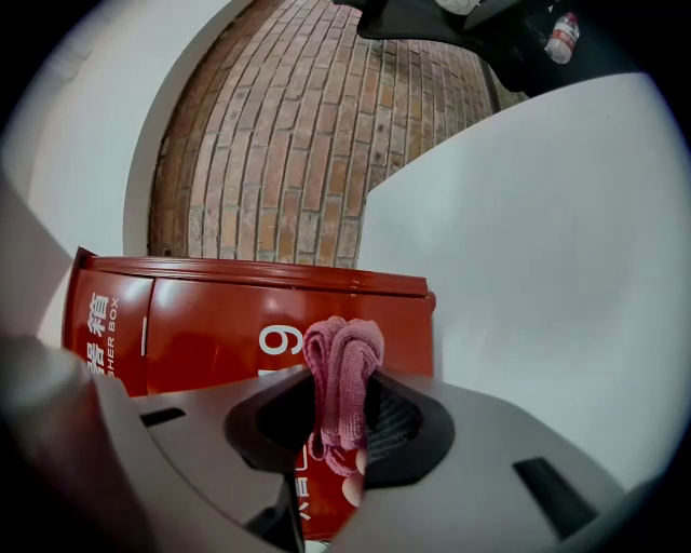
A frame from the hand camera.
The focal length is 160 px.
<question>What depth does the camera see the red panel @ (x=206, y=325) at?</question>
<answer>11.3 centimetres</answer>
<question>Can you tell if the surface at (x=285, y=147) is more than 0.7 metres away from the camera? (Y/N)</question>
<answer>N</answer>
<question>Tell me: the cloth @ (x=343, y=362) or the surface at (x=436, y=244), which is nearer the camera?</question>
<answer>the cloth @ (x=343, y=362)</answer>
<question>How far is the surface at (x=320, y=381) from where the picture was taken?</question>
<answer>8.2 centimetres</answer>
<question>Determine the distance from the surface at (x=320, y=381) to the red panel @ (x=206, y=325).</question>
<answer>10.9 centimetres</answer>
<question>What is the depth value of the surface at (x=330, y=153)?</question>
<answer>40.7 centimetres</answer>
